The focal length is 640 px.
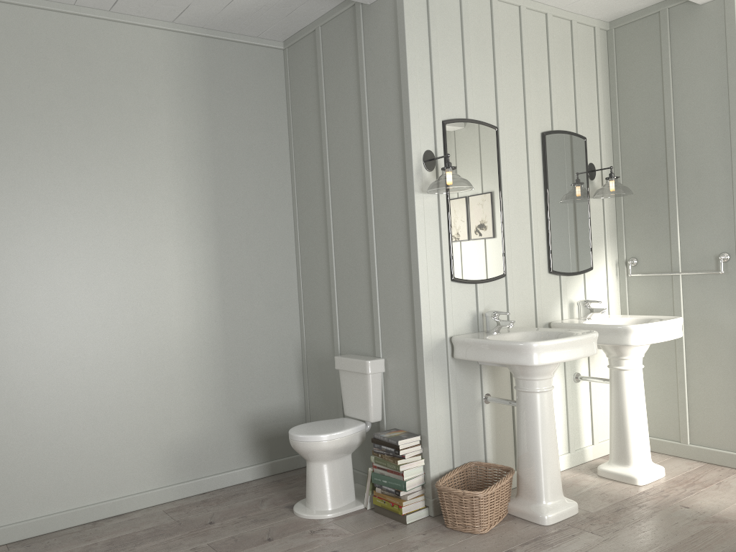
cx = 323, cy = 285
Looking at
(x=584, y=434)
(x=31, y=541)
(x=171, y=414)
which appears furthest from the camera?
(x=584, y=434)

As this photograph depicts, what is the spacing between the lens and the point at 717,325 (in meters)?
3.70

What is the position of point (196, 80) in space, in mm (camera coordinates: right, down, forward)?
(-759, -1232, 3804)

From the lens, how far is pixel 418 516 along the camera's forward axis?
3187mm

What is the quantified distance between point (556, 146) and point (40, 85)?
2.92 m

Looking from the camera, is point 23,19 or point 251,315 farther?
point 251,315

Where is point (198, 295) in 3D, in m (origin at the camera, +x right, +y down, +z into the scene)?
(-0.74, 0.06, 3.79)

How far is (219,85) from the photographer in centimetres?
389

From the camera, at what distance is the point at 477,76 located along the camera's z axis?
346 cm

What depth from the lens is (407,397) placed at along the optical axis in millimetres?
3339

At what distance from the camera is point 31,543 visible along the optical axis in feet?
10.4

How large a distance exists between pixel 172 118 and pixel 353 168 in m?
1.11

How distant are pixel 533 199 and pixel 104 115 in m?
2.47

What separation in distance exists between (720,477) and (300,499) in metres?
2.34

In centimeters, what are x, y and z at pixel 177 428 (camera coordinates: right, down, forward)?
(-85, 83, 370)

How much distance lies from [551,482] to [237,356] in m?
1.91

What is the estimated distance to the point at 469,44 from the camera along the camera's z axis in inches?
134

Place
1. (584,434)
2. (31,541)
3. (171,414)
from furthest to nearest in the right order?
(584,434), (171,414), (31,541)

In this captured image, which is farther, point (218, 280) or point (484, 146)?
point (218, 280)

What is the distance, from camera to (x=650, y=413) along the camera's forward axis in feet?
13.4

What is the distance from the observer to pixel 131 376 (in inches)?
140

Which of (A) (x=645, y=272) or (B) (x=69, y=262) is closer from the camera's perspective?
(B) (x=69, y=262)

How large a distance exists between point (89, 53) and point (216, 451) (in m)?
2.38
